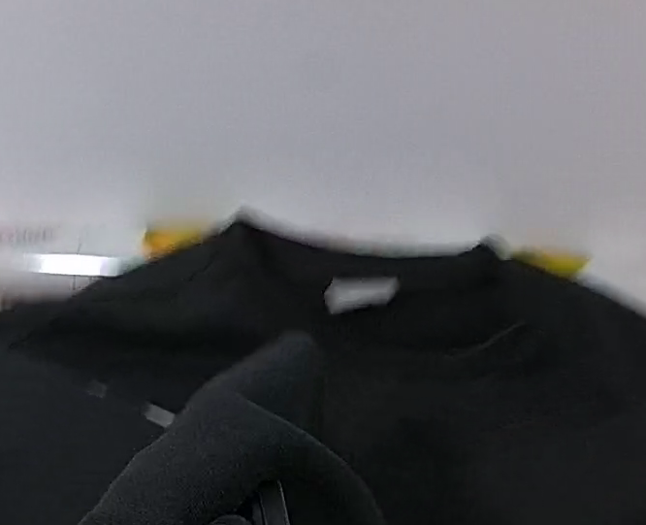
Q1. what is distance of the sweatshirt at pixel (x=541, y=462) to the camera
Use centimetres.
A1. 29.5 centimetres

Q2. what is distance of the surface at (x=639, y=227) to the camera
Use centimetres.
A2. 39.9 centimetres

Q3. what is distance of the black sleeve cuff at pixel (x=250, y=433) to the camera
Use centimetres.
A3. 10.9 centimetres

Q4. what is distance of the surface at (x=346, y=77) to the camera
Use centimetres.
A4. 36.1 centimetres

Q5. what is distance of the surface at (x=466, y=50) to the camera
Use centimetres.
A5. 34.7 centimetres

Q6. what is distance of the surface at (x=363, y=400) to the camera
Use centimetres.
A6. 33.0 centimetres

